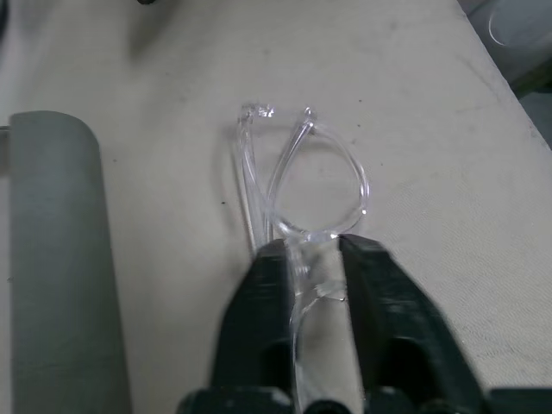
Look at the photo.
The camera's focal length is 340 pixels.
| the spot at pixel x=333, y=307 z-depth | 11.2 cm |
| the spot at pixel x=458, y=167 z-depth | 13.3 cm |
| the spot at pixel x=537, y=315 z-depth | 11.3 cm |
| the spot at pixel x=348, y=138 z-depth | 13.9 cm |
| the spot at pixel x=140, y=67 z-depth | 15.5 cm |
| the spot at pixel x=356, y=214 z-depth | 12.8 cm |
